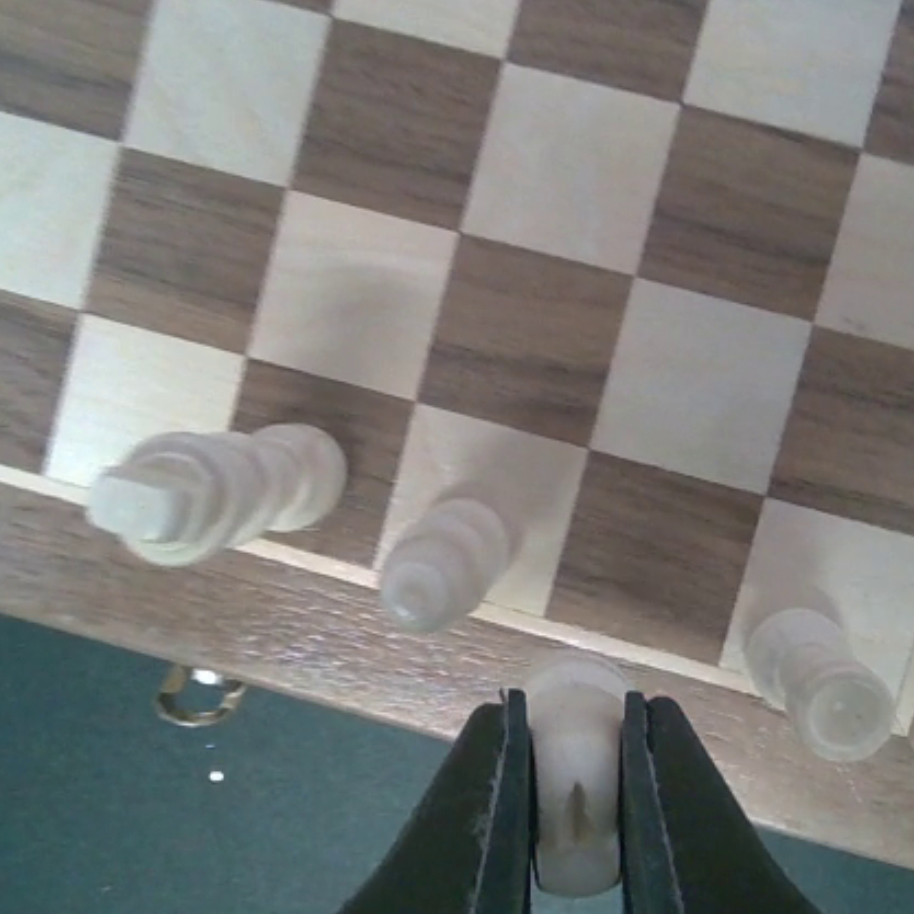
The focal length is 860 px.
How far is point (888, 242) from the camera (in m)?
0.141
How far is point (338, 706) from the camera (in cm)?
14.9
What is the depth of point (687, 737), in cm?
8.0
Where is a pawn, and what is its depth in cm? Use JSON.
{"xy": [189, 496], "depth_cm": 9.7}
